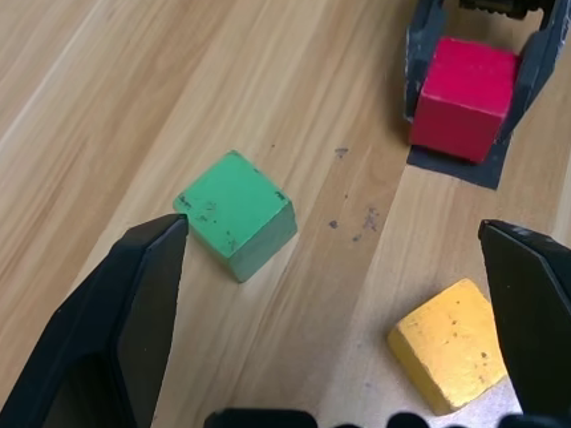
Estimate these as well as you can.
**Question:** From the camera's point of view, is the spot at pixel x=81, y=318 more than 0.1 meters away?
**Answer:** No

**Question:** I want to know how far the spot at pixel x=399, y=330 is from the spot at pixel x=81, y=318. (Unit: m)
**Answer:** 0.155 meters

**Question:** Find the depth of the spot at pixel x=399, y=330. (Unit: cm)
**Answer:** 21.1 centimeters

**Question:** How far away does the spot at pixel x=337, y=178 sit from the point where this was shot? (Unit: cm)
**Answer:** 28.3 centimeters

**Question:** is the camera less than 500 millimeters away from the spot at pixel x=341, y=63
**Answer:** Yes

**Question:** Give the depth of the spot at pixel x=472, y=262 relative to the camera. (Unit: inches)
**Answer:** 10.1 inches

